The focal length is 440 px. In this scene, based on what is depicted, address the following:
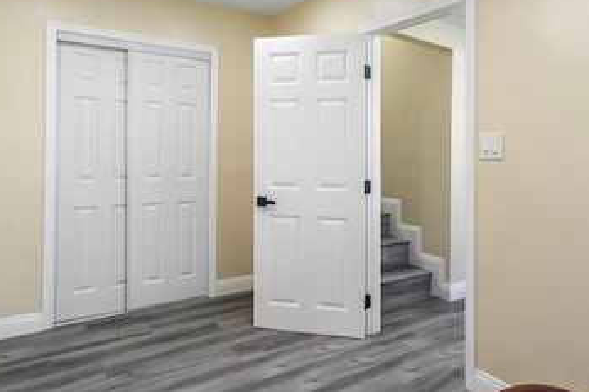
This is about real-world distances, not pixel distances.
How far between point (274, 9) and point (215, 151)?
4.39ft

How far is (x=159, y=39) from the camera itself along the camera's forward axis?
11.3ft

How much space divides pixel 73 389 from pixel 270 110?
1.96 m

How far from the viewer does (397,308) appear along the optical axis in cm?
362

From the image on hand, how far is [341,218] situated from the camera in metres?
3.02

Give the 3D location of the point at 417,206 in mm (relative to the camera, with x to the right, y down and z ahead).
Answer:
(1178, 81, 4120)

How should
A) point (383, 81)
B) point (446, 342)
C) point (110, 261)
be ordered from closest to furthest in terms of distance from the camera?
point (446, 342) → point (110, 261) → point (383, 81)

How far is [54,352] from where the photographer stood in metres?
2.99

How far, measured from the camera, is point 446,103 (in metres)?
3.78

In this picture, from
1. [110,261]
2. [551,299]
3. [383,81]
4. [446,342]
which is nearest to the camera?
[551,299]

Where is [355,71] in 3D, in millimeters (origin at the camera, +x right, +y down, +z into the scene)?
(423, -849, 2892)

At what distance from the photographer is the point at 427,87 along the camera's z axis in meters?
3.93

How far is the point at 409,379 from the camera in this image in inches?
99.5

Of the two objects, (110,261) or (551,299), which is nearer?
(551,299)

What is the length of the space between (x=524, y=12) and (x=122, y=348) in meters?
3.00

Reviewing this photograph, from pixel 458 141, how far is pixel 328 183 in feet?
4.93

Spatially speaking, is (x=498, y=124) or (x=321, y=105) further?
(x=321, y=105)

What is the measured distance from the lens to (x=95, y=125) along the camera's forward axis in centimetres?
339

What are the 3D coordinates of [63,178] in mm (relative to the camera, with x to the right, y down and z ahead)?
(-1622, -154, 3319)

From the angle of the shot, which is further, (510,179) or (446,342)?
(446,342)

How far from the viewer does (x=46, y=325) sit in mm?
3315

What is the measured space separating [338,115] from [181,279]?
193cm

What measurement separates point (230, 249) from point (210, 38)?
1812 mm
